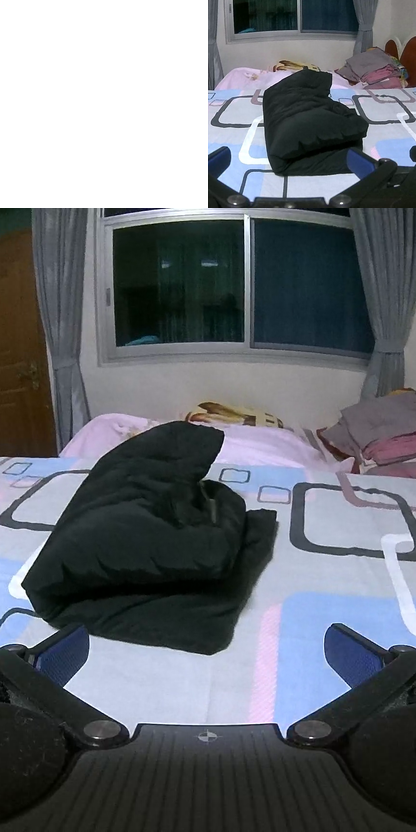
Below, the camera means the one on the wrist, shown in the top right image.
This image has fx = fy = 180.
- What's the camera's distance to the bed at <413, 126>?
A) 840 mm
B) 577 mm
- B
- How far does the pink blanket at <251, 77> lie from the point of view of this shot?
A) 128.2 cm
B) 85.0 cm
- A
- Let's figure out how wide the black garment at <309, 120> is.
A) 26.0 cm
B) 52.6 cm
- A
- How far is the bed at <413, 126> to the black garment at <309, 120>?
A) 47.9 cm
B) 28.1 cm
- A
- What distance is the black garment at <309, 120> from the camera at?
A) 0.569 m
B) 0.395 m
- B
